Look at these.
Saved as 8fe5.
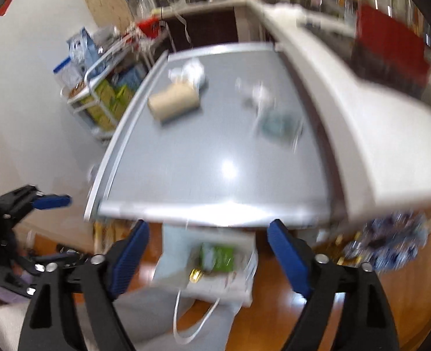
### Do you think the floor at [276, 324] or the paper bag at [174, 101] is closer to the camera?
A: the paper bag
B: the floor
A

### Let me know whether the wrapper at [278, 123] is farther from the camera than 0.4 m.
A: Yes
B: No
B

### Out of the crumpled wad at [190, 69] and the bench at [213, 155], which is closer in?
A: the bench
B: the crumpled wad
A

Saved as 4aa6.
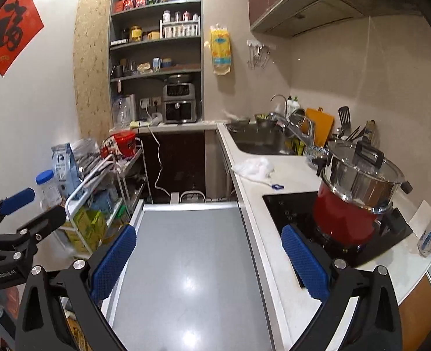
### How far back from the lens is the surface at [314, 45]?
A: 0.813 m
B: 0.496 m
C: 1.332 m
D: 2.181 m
A

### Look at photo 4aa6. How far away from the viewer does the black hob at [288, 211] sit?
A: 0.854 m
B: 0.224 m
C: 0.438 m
C

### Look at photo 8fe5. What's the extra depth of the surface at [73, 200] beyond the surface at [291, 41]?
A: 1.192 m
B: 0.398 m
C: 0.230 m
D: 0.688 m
B

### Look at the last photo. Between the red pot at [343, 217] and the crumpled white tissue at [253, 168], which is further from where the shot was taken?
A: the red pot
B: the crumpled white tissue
B

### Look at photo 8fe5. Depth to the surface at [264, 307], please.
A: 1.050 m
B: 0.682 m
B

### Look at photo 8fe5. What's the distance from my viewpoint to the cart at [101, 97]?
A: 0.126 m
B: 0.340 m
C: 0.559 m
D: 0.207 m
C

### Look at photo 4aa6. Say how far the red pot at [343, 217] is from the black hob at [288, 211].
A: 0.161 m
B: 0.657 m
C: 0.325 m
A

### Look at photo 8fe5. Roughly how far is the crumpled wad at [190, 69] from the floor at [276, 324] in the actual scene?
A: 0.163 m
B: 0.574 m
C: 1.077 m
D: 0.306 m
C

